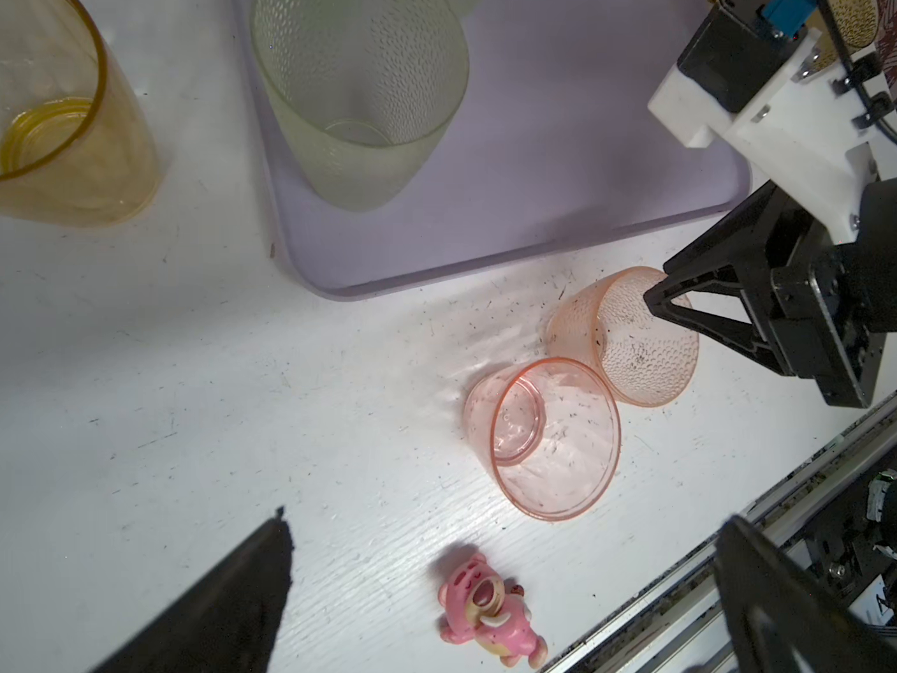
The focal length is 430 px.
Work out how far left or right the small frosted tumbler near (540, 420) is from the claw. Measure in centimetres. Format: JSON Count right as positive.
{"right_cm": 2.8}

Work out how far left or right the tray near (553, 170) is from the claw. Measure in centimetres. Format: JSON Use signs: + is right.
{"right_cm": 4.2}

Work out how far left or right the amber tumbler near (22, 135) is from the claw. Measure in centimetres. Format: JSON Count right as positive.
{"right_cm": -23.2}

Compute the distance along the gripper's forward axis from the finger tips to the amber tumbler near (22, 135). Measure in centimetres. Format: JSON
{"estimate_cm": 16.1}

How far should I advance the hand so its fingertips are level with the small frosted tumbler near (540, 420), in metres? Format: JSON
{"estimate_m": 0.155}

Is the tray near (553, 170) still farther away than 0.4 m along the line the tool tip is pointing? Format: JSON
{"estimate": false}

